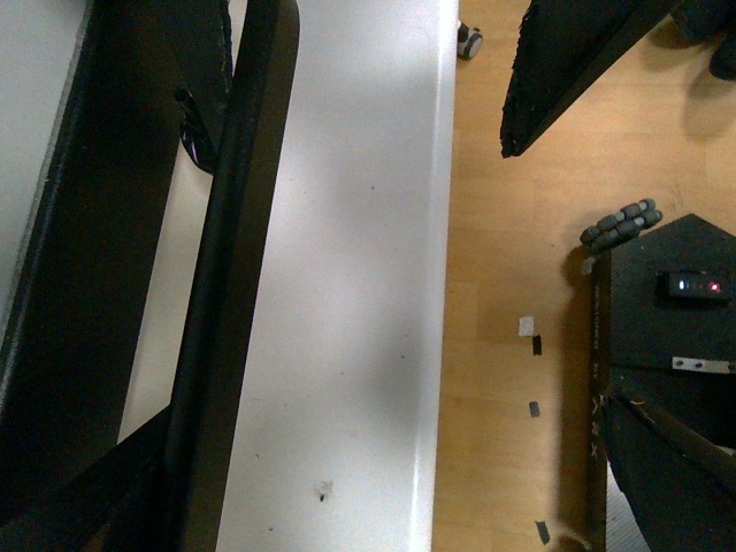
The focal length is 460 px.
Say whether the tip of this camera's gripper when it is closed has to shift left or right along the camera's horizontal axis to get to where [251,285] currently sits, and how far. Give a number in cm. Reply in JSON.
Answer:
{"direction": "left", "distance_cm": 3.1}

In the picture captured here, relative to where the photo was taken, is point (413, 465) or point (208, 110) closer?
point (208, 110)

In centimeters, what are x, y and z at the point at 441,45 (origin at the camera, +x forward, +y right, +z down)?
(27.8, 4.4, -14.4)

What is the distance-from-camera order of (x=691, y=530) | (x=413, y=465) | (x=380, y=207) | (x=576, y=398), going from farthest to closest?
(x=576, y=398), (x=380, y=207), (x=413, y=465), (x=691, y=530)

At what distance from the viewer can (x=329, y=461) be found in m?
0.24

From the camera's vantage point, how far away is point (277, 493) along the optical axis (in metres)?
0.24

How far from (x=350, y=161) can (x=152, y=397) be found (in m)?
0.17

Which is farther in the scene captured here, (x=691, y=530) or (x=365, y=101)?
(x=365, y=101)

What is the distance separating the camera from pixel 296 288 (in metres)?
0.26

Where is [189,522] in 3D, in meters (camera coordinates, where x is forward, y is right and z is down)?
(0.077, -0.030, 0.040)

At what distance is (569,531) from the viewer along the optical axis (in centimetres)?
84.9

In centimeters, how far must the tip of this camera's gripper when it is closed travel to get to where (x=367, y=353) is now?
14.6

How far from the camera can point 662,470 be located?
0.265 ft

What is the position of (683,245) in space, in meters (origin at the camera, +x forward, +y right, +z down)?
(0.777, 0.540, -0.063)

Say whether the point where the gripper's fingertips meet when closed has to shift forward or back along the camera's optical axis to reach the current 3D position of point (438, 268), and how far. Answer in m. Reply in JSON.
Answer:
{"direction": "forward", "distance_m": 0.150}

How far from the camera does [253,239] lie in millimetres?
83

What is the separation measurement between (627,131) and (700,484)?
1083 mm

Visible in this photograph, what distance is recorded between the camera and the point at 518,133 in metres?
0.10

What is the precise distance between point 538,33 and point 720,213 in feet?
3.50

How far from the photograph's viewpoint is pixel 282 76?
8.6cm

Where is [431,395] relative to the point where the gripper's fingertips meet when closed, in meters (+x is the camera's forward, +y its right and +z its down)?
(0.137, 0.024, 0.037)

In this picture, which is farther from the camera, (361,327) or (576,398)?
(576,398)

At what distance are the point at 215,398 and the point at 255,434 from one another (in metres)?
0.18

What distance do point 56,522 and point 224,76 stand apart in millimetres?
80

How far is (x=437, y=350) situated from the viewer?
24.4cm

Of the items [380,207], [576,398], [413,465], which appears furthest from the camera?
[576,398]

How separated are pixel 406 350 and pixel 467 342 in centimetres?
72.1
